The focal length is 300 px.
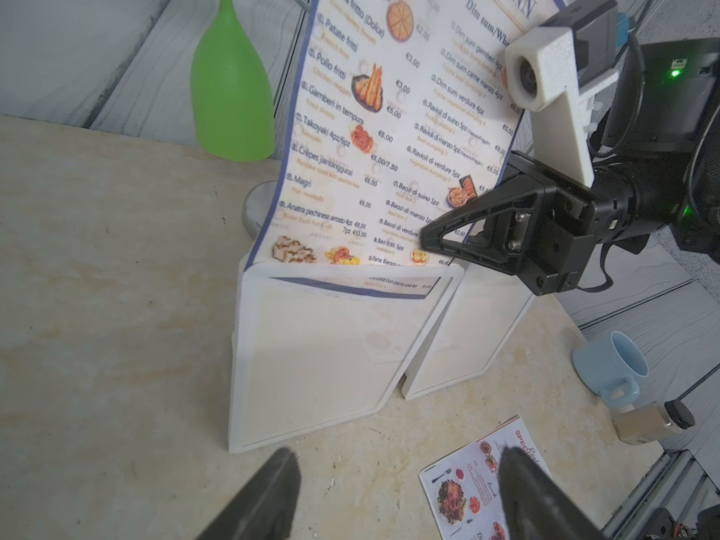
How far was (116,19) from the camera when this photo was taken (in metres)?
0.406

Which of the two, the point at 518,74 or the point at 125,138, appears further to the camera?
the point at 125,138

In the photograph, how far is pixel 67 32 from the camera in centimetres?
40.1

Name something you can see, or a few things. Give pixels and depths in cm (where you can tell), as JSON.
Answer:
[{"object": "blue mug", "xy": [612, 366], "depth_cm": 49.2}, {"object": "green glass", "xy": [233, 94]}, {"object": "white rack", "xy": [312, 355], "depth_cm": 23.7}]

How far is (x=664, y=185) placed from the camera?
19.6 centimetres

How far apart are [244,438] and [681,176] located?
397 millimetres

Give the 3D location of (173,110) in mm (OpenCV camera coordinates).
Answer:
(-272, -219, 491)

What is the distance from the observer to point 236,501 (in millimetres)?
71

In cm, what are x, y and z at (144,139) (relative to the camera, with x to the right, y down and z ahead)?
(-31.5, -18.0, 49.4)

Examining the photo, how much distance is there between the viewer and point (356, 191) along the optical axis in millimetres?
173

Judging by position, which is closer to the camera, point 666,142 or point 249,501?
point 249,501

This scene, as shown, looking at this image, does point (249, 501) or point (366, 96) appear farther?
point (366, 96)

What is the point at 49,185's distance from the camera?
1.299 feet

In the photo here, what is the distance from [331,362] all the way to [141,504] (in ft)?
0.598

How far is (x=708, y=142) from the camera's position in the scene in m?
0.176

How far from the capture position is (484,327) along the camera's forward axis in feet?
1.186

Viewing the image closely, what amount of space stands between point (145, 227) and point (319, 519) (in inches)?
14.67

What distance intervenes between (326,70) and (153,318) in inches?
12.35
